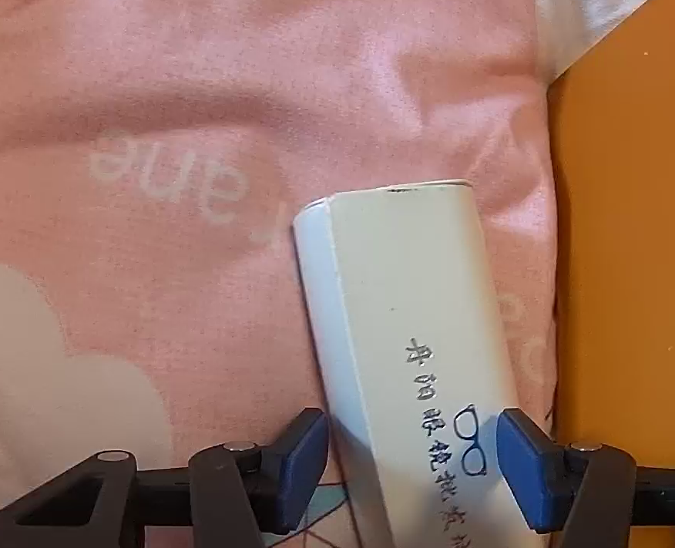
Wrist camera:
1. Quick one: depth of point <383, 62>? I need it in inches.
Approx. 7.4 in.
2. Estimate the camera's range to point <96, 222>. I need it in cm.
Approx. 14.9 cm.
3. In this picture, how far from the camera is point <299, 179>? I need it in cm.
Approx. 17.1 cm.
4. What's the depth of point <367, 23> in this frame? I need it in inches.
Approx. 7.4 in.
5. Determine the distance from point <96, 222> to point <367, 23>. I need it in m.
Approx. 0.112 m.
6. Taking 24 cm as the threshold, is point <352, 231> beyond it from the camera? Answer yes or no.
No.
